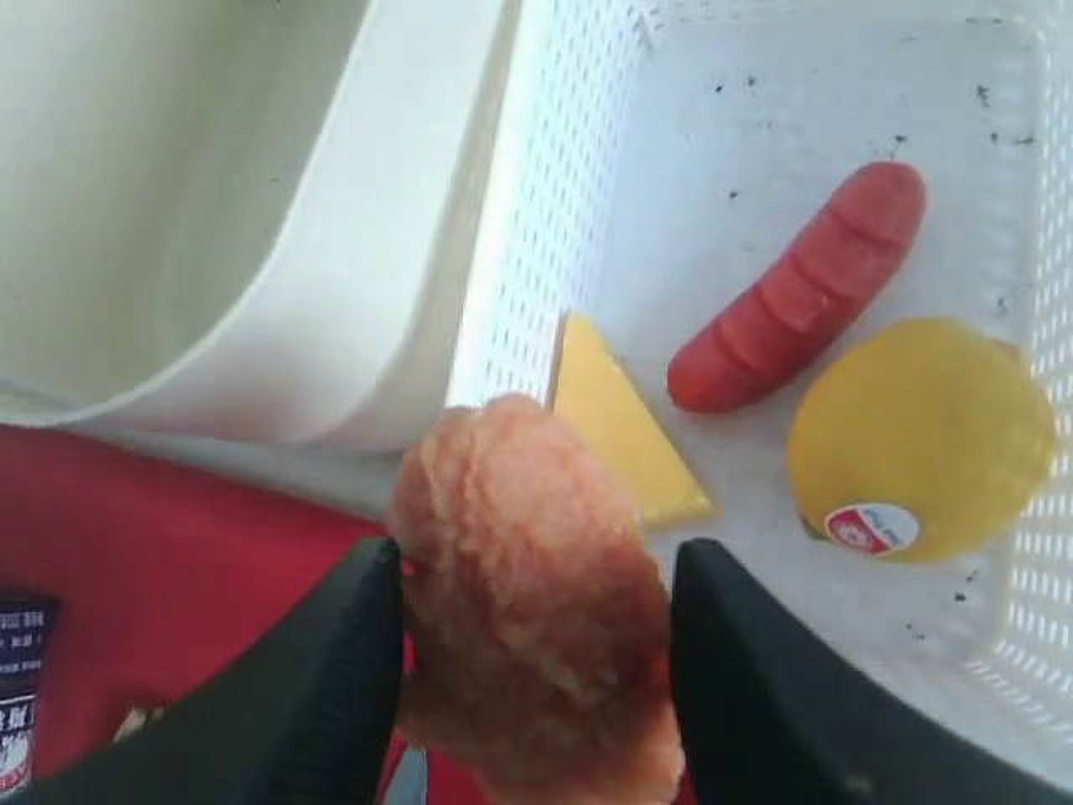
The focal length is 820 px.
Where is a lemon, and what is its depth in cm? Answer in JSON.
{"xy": [922, 445], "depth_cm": 19.2}
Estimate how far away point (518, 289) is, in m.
0.22
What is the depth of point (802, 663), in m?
0.08
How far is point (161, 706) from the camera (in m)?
0.29
